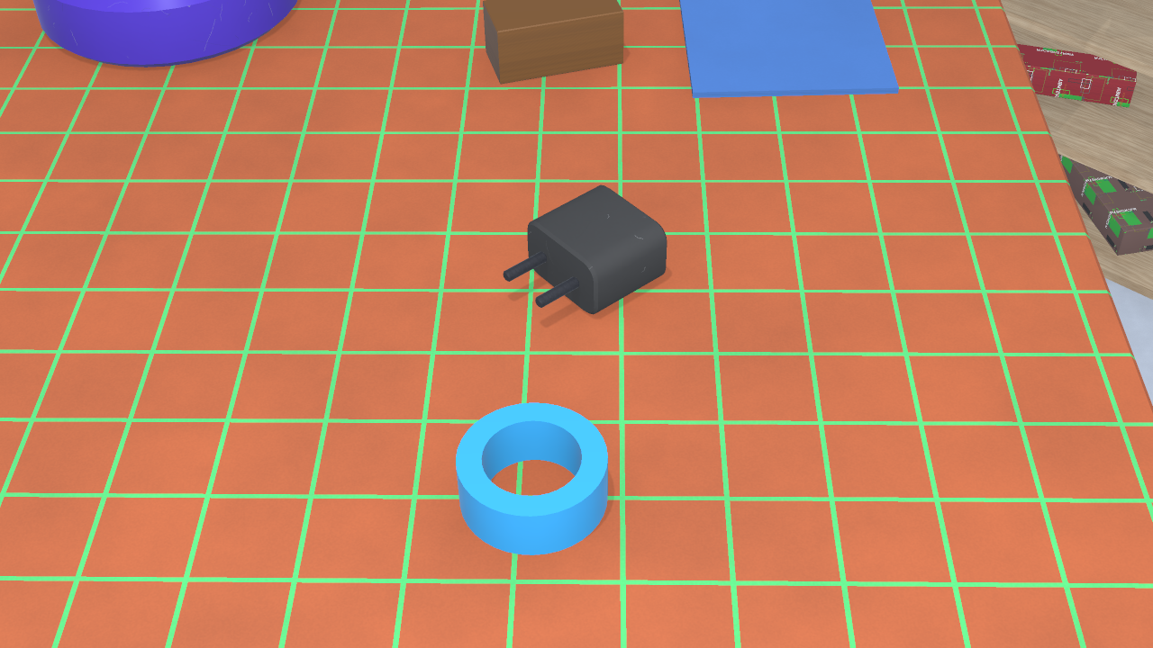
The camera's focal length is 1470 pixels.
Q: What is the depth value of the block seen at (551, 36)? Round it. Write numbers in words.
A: sixty-five centimetres
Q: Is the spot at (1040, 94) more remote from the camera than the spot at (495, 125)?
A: yes
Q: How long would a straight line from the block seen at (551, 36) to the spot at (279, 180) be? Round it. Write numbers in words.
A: fourteen centimetres
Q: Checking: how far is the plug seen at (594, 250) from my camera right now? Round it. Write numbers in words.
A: fifty-three centimetres
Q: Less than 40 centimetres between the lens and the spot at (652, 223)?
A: no
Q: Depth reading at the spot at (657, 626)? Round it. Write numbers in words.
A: forty-four centimetres
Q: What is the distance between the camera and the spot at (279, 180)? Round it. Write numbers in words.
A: sixty-one centimetres
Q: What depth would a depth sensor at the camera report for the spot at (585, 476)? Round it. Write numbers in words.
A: forty-six centimetres
